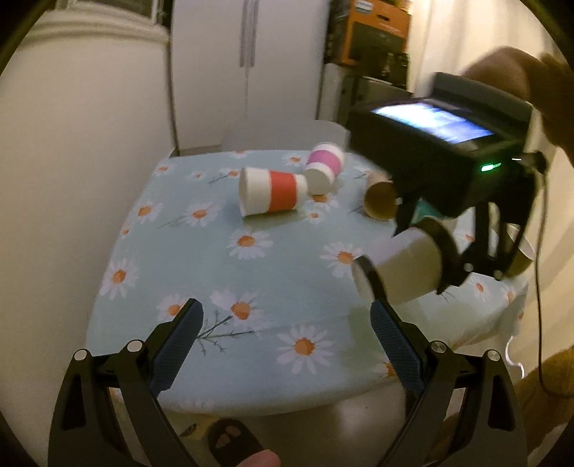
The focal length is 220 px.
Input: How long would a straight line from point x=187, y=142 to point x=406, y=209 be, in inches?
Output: 62.2 in
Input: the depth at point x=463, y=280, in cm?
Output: 14.2 cm
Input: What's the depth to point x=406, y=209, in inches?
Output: 7.4 in
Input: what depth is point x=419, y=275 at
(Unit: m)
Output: 0.160 m
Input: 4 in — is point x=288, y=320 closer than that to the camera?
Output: No
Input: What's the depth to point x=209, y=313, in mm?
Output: 212 mm
